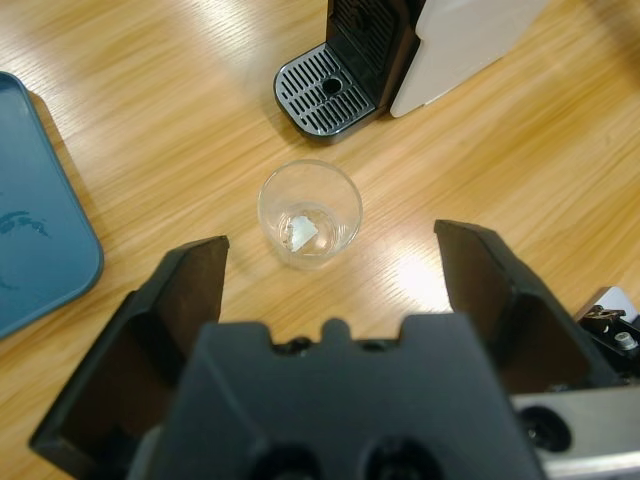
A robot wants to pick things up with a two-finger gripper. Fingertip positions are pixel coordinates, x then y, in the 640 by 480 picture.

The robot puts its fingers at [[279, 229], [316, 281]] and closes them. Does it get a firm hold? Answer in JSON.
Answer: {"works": false, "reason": "finger_hits_object"}

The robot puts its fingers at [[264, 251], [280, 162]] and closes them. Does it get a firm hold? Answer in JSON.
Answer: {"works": true}

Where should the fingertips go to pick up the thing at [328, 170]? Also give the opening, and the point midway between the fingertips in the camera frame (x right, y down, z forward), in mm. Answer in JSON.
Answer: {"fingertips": [[303, 204], [306, 156]], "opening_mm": 40, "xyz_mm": [-18, -63, 235]}

